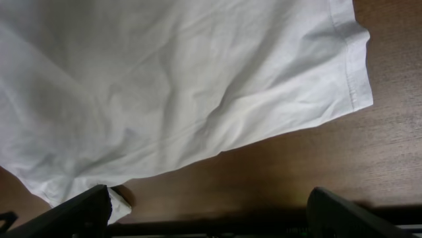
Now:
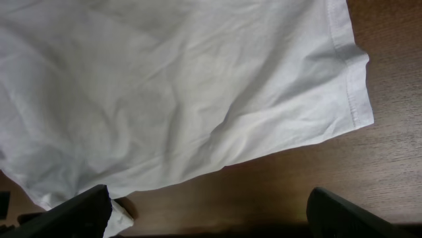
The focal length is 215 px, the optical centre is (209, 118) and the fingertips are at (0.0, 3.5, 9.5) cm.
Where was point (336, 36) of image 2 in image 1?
[336, 12]
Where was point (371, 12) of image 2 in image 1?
out of view
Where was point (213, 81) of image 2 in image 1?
[208, 64]
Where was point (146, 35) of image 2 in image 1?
[136, 16]
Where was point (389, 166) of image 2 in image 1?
[387, 148]
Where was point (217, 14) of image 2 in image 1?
out of view
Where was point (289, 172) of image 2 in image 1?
[286, 157]
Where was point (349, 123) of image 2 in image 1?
[347, 105]
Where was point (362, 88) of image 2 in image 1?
[361, 68]
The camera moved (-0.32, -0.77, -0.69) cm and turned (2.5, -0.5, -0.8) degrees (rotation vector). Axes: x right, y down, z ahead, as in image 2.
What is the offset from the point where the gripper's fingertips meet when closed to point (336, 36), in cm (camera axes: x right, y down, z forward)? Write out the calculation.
In image 1: (336, 12)
Lens distortion: small
Corrected for the turn = (336, 12) rotated by (-2.5, 0.5, 0.8) degrees = (337, 25)
Parallax in y = 25 - 36 = -11 px
Pixels from centre = 25 - 118 = -93 px
Depth = (focal length * move down - pixels from centre * move ahead) / parallax = (215 * (-0.77) - (-93) * (-0.69)) / (-11) = (-165.55 - 64.17) / (-11) = -229.72 / (-11) = 20.9 cm
Right of the camera: about 12.6 cm
Down from the camera: about -8.1 cm
Offset = (right, down, depth) - fingertips = (12.6, -8.1, 20.9) - (0.0, 3.5, 9.5) = (12.6, -11.6, 11.4) cm
Between the fingers? no
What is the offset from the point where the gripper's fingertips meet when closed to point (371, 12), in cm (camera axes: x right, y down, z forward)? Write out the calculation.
In image 1: out of view, so can't triangulate
Depth: about 20.5 cm
Right of the camera: about 15.7 cm
Down from the camera: about -10.2 cm
Offset = (right, down, depth) - fingertips = (15.7, -10.2, 20.5) - (0.0, 3.5, 9.5) = (15.7, -13.7, 11.0) cm
Between the fingers? no
